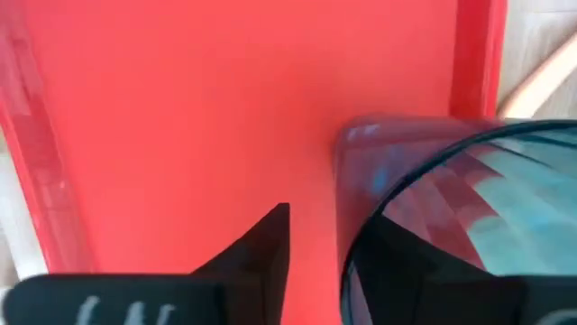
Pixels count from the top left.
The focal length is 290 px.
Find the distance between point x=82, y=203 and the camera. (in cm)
Roughly 20.9 centimeters.
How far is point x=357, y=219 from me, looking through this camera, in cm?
Depth: 9.3 centimeters.
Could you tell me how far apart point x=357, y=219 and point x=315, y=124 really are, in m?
Around 0.129 meters.
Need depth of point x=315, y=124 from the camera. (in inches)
It's 8.4 inches away.
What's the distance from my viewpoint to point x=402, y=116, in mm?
I'd estimate 212 millimeters.
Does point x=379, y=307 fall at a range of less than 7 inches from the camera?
yes
